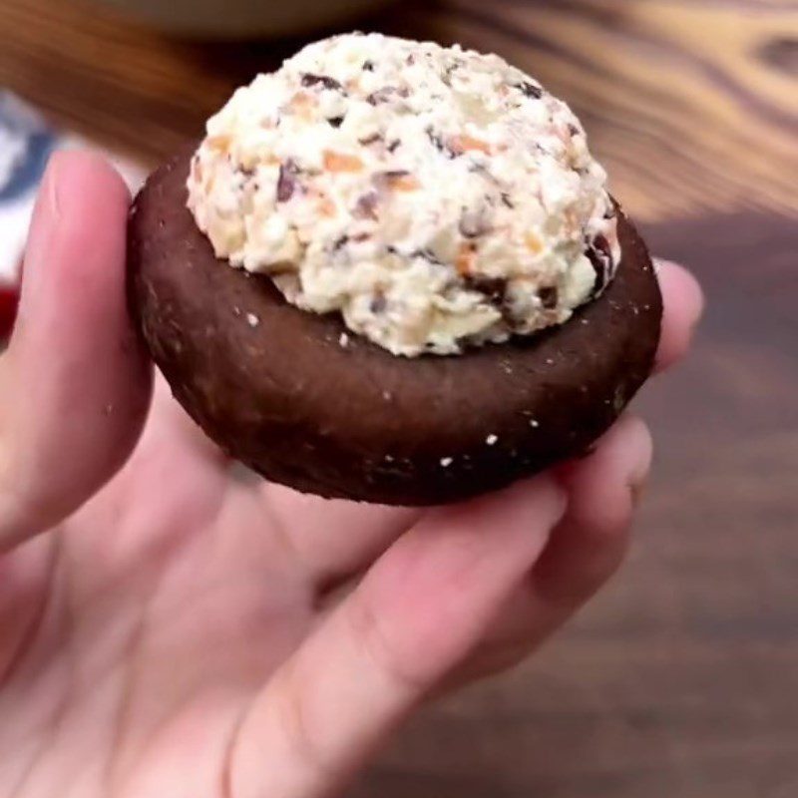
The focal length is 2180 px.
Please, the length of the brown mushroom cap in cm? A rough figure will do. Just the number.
6

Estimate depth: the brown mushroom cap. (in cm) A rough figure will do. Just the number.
26

